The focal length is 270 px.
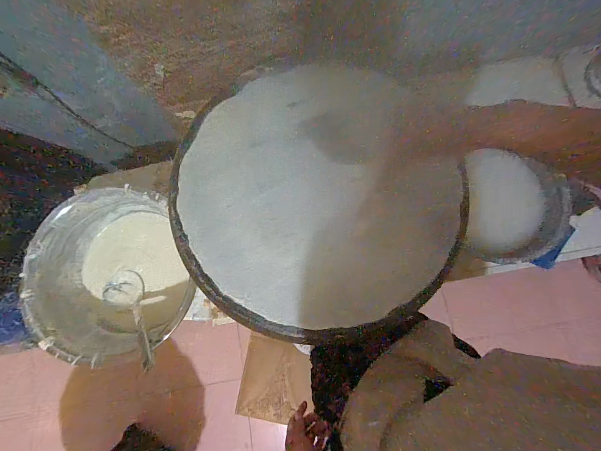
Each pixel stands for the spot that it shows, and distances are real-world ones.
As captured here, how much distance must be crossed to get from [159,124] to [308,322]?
699 millimetres

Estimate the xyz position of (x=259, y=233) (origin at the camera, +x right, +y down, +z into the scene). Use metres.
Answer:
(-0.072, 0.014, 0.476)

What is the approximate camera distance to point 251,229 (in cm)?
47.7

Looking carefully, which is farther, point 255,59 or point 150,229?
point 150,229

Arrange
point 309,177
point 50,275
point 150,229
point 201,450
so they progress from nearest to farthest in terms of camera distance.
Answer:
point 309,177, point 50,275, point 150,229, point 201,450

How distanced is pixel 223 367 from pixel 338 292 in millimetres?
1050

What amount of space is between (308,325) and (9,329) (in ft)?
2.534

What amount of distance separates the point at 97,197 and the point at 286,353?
0.970 meters

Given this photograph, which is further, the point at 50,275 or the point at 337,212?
the point at 50,275

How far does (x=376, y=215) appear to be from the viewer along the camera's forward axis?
1.556ft

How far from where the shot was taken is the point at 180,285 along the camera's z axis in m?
0.724

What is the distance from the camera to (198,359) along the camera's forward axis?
1265 mm

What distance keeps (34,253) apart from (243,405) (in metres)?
1.002

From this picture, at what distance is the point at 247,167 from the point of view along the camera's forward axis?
487 mm

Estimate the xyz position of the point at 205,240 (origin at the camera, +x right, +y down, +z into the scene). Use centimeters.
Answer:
(-16.9, 2.8, 47.5)

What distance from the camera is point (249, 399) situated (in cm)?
120.3

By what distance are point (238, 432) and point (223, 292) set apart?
3.706ft

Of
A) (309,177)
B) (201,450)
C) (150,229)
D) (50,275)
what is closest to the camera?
(309,177)

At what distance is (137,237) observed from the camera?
831mm

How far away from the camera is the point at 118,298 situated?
0.727 m

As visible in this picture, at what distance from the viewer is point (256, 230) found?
0.477 metres

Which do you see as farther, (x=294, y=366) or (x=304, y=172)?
(x=294, y=366)

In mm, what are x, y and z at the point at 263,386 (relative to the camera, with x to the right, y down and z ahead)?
(-169, 730, 1212)
